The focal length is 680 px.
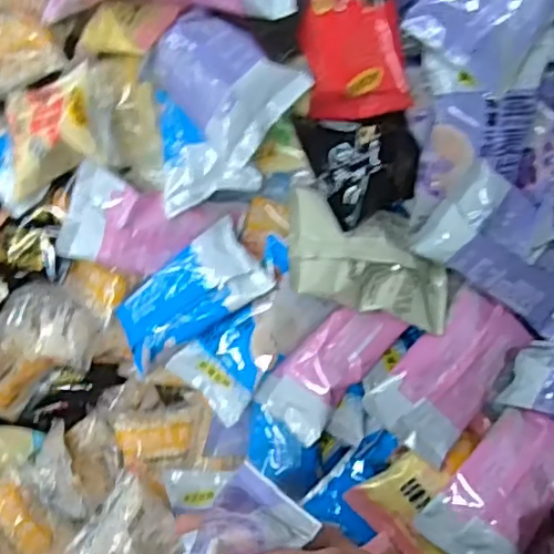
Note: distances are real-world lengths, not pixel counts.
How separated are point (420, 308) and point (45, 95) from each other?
281 mm

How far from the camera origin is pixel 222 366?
46.2 cm

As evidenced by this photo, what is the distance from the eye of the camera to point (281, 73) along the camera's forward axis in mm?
426

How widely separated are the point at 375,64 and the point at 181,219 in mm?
152

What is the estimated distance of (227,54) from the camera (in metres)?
0.424

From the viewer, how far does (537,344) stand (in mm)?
466

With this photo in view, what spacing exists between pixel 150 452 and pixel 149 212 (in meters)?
0.223

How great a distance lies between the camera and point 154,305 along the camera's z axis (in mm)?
463

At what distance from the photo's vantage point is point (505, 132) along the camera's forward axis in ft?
1.395

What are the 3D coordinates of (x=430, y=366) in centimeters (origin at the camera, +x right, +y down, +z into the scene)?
(9.8, 6.0, 45.1)

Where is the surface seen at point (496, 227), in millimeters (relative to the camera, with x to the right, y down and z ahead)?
(131, -27, 434)

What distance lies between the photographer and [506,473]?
0.435 m

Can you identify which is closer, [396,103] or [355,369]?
[396,103]

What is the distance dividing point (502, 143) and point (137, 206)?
22.6cm

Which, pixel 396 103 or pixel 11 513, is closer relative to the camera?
pixel 396 103

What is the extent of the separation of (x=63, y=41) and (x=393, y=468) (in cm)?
38.0

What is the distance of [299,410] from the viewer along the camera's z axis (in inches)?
18.03

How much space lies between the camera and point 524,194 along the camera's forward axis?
45.2 centimetres

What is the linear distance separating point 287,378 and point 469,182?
0.164 metres

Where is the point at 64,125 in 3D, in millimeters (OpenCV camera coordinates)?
(-134, -93, 434)
